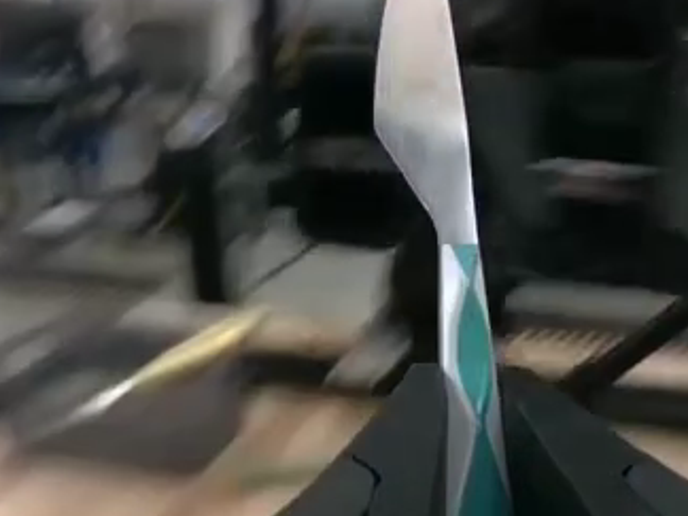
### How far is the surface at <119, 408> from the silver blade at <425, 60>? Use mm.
481 millimetres

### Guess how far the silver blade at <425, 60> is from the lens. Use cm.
14.1 centimetres

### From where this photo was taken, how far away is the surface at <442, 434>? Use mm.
82 millimetres

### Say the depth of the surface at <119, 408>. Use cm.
55.3 centimetres

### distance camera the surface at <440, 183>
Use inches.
4.9 inches

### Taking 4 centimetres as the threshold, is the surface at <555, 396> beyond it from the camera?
Yep

